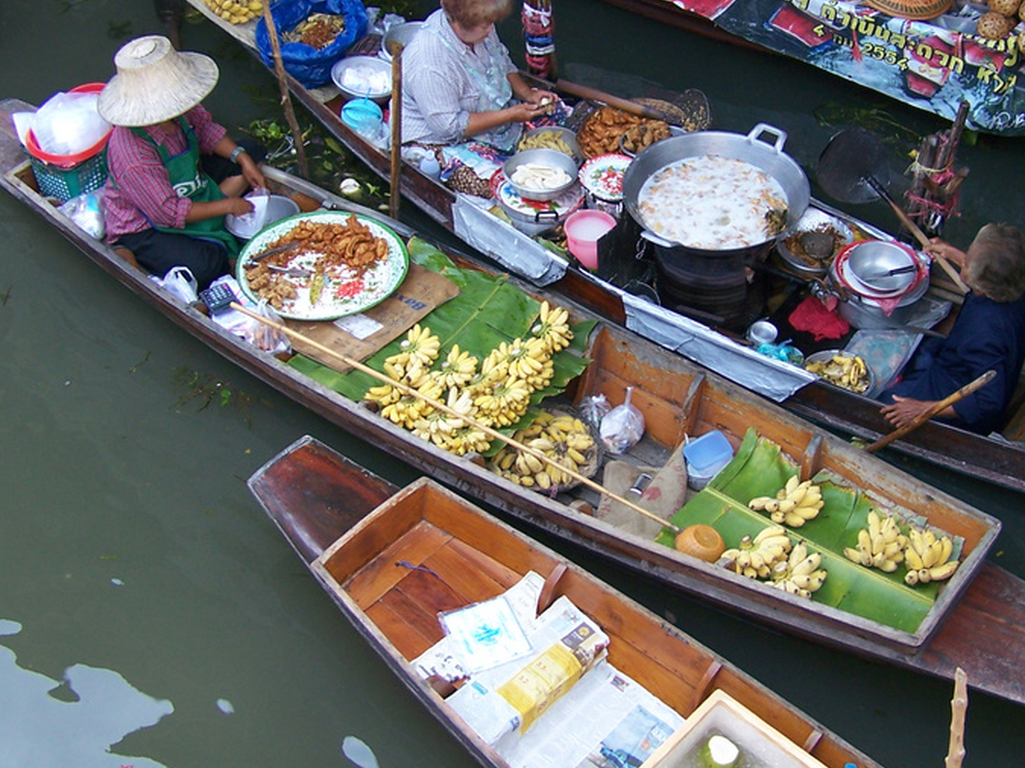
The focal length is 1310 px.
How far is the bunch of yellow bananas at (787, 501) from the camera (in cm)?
552.0
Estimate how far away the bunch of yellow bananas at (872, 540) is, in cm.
535.9
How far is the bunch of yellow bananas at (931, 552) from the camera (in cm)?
527.0
